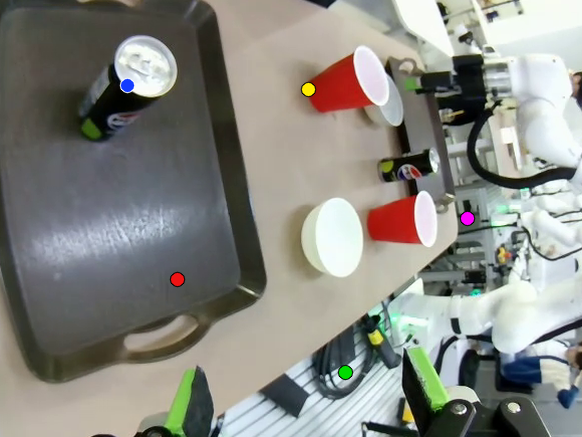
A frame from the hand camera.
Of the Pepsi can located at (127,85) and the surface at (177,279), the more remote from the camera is the surface at (177,279).
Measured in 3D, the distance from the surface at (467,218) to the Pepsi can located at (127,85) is 2.888 m.
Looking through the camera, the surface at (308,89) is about 0.601 m away.
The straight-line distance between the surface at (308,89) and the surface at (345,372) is 0.679 m.
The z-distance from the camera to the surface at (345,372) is 0.868 m.
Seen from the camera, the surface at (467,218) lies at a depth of 2.678 m.
